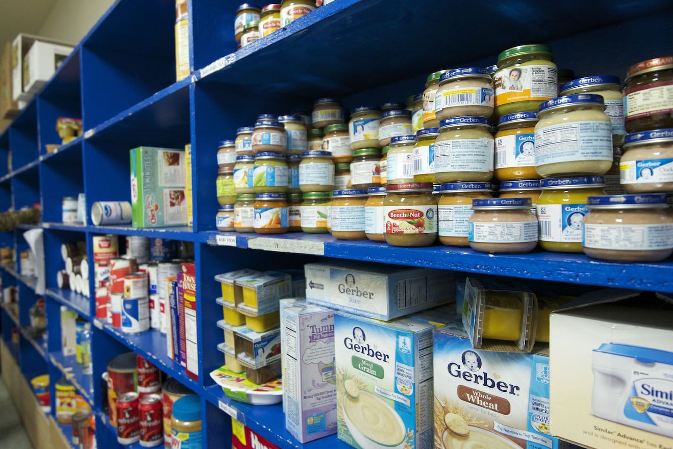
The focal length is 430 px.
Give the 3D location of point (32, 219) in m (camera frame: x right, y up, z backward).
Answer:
(-2.36, 0.04, -3.08)

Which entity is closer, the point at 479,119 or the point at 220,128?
the point at 479,119

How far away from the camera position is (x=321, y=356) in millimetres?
966

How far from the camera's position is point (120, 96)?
197 centimetres

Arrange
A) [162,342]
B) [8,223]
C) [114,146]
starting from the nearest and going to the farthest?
[162,342] → [114,146] → [8,223]

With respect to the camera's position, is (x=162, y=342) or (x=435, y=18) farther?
(x=162, y=342)

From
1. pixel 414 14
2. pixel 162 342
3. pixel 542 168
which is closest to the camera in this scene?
pixel 542 168

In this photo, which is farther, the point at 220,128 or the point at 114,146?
the point at 114,146

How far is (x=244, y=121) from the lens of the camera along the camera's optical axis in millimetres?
1274

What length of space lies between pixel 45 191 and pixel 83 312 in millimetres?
1004

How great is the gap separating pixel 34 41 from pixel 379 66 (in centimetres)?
299

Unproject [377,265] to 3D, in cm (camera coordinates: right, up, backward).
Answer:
(8, -9, -95)

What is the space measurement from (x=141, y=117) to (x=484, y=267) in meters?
1.37

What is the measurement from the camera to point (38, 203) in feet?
12.1

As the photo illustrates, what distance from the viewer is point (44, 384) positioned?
114 inches

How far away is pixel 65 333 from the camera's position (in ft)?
8.24

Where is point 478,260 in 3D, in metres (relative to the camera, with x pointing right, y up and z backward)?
(0.19, -0.05, -0.62)

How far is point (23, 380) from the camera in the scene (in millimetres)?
3235

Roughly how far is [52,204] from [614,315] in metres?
2.92

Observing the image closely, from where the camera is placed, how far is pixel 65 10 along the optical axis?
3.53 m

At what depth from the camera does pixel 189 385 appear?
124 centimetres

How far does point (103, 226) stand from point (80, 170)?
1.15m

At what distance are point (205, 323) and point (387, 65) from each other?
33.5 inches
